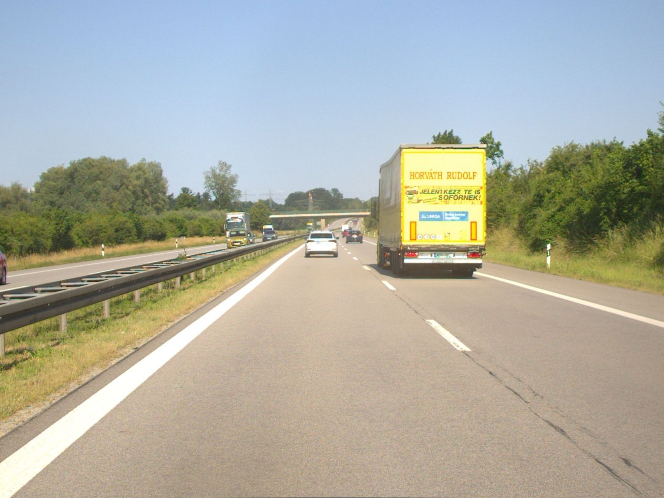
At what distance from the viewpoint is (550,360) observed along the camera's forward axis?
16204 millimetres

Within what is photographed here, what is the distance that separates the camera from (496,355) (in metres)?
16.8

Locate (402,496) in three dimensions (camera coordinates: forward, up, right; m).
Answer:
(8.06, -1.39, 0.40)

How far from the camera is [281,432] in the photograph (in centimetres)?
1057

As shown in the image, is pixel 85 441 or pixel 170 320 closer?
pixel 85 441

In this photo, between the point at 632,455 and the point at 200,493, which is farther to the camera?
the point at 632,455

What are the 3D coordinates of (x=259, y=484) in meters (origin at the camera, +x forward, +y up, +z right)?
(8.43, -1.39, -0.43)

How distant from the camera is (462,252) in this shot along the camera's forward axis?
41.9 metres

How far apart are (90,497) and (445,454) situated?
2.65 m

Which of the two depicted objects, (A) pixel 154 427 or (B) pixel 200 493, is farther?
(A) pixel 154 427

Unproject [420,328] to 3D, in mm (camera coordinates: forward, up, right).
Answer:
(20950, -1165, 1297)

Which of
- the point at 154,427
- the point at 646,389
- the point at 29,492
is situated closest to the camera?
the point at 29,492

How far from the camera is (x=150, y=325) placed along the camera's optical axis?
2055 centimetres

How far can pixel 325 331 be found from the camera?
2043 cm

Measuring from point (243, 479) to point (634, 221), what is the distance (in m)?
51.2

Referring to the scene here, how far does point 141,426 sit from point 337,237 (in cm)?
6353

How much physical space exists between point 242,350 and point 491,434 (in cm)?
718

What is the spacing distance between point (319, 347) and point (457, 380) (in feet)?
13.7

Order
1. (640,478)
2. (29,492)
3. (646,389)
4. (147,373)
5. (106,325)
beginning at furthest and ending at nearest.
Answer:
(106,325) > (147,373) > (646,389) > (640,478) > (29,492)

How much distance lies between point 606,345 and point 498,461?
9337 millimetres

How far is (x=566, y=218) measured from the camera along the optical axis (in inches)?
2783

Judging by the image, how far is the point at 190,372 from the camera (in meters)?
14.6

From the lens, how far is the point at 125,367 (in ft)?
49.6
